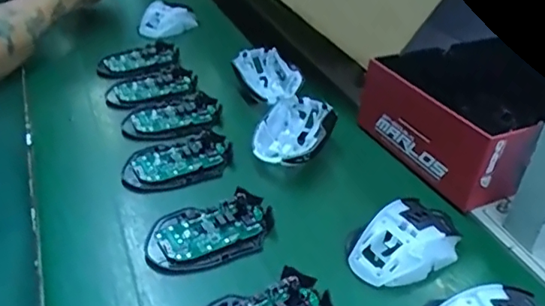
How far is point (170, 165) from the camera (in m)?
0.541
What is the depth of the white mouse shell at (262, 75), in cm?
67.6
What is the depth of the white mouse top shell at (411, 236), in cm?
46.2
